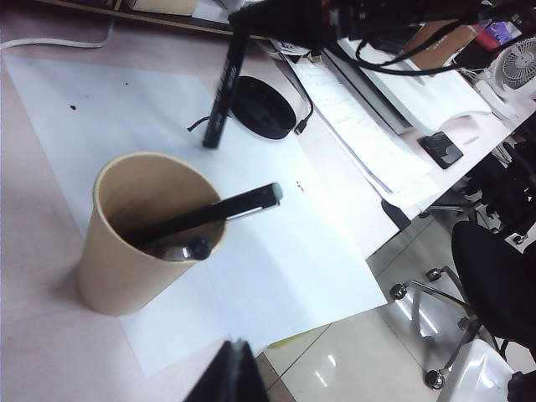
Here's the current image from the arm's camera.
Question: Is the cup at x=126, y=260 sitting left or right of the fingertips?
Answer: left

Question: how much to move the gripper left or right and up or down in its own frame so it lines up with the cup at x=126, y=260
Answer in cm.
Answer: 6.6 to the left / 3.9 down

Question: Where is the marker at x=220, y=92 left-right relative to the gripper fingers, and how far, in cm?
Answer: 4.6 to the left

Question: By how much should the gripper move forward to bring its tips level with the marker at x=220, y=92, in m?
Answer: 0.304

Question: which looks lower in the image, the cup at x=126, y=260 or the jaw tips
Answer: the jaw tips

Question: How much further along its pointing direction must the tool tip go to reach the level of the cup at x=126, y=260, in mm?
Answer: 88

